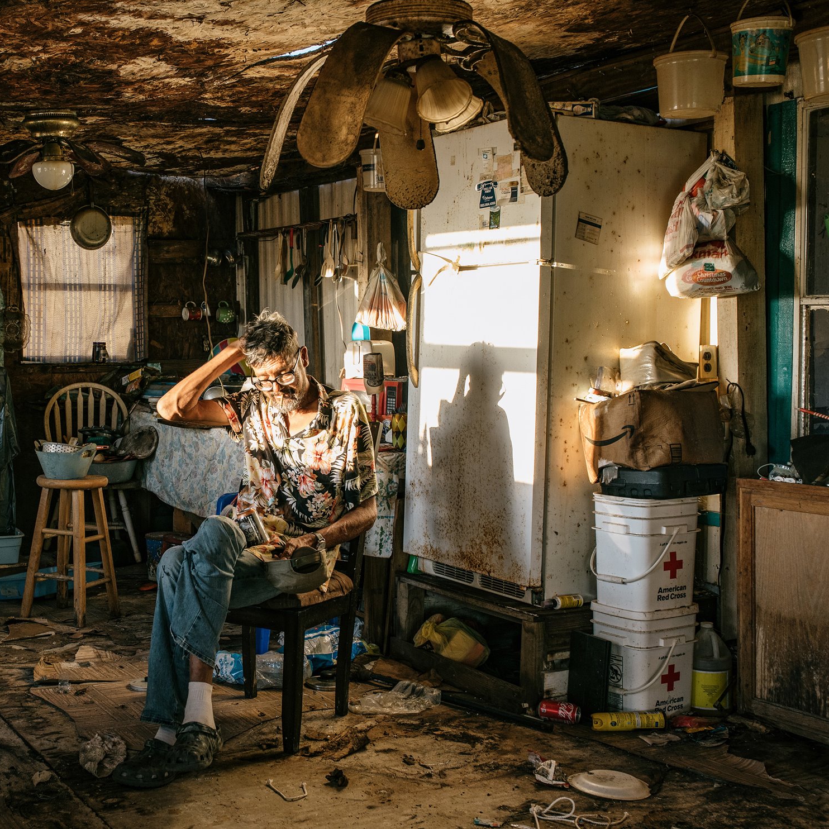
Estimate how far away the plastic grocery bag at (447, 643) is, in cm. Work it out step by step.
Endpoints: (419, 628), (489, 654)
Actual span ≈ 32.0 cm
Span in the image = √((489 - 419)² + (654 - 628)²) = 75 px
Focal length ≈ 1000 px
Distance = focal length × actual span / span in the image = 1000 × 32.0 / 75 = 426.7 cm
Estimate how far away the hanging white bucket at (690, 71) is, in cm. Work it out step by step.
Endpoints: (692, 13), (692, 119)
Actual span ≈ 38.3 cm
Span in the image = 119 - 13 = 106 px
Distance = focal length × actual span / span in the image = 1000 × 38.3 / 106 = 361.3 cm
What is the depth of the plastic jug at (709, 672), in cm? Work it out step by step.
Endpoints: (712, 622), (709, 712)
Actual span ≈ 34.5 cm
Span in the image = √((712 - 709)² + (712 - 622)²) = 90 px
Distance = focal length × actual span / span in the image = 1000 × 34.5 / 90 = 383.3 cm
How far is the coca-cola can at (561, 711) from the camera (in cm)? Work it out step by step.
Endpoints: (537, 707), (580, 715)
Actual span ≈ 16.3 cm
Span in the image = √((580 - 537)² + (715 - 707)²) = 44 px
Distance = focal length × actual span / span in the image = 1000 × 16.3 / 44 = 370.5 cm
